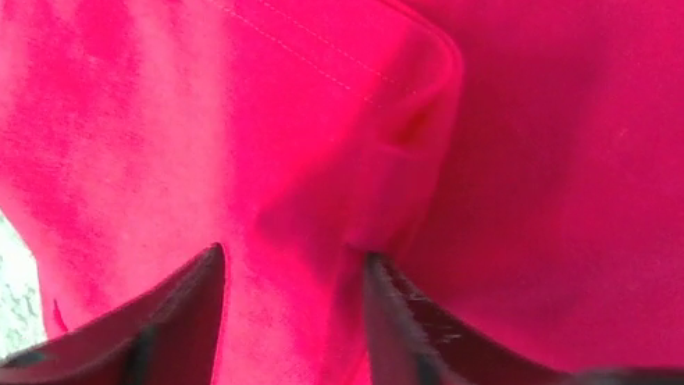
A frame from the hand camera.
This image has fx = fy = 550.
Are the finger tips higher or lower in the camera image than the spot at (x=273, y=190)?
In the camera image, the finger tips appear lower than the spot at (x=273, y=190).

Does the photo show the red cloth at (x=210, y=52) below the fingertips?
No.

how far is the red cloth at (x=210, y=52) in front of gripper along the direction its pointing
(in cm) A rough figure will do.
5 cm forward.

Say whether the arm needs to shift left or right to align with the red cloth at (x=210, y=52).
The answer is left.

